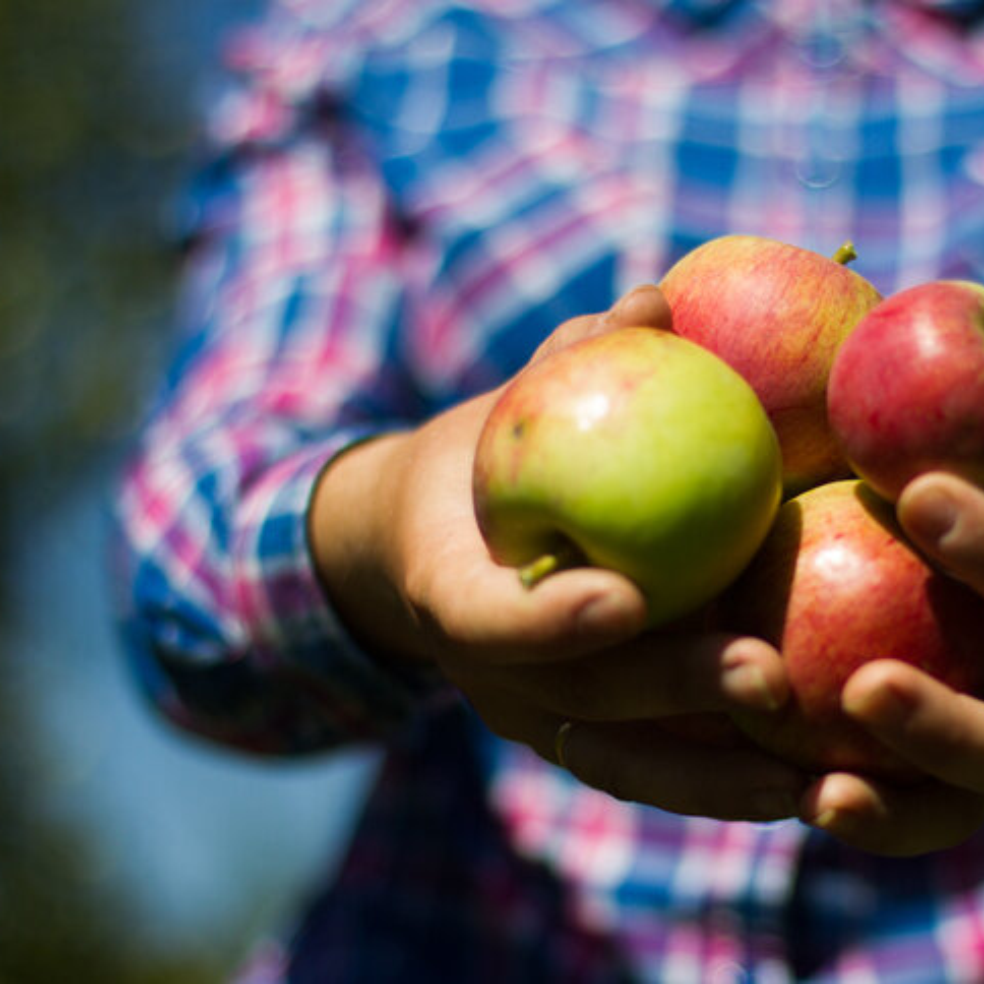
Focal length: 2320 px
Please work out how wide the red apple at pixel (852, 623) is.
Close to 2.7 inches.
Would the apple at pixel (629, 466) make it through a 1 inch-wide passage? Yes or no?
no
Work out how far the red apple at pixel (852, 623) is from the camera's viewpoint.
The depth is 20.7 inches.
what is distance between the red apple at pixel (852, 623) and the apple at pixel (629, 466)
That's roughly 2.6 inches.
